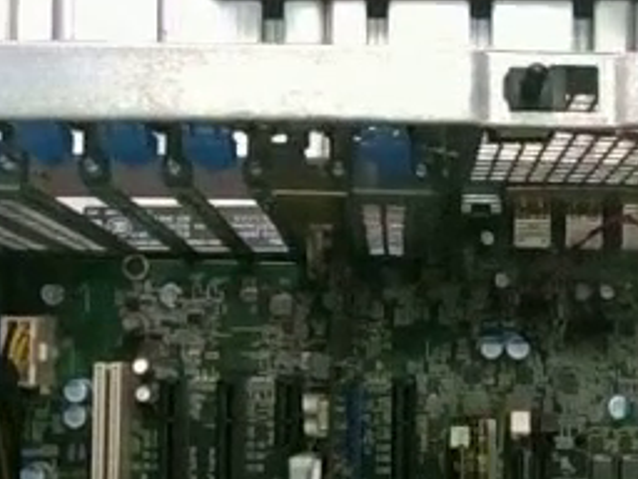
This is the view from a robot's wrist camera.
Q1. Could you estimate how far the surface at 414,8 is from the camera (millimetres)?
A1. 390 millimetres

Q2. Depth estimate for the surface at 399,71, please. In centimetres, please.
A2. 21.1 centimetres

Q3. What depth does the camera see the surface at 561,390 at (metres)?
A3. 0.342 metres

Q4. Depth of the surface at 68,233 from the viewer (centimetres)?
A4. 32.2 centimetres

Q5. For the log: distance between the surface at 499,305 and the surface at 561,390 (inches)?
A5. 1.5 inches

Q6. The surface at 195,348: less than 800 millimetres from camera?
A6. Yep

